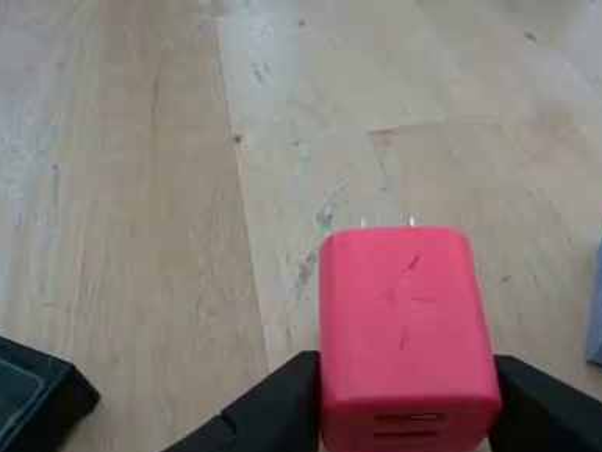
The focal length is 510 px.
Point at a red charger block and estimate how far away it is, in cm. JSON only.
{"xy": [407, 338], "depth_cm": 8.8}
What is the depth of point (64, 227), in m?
0.149
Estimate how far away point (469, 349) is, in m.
0.087
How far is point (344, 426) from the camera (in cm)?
8.7
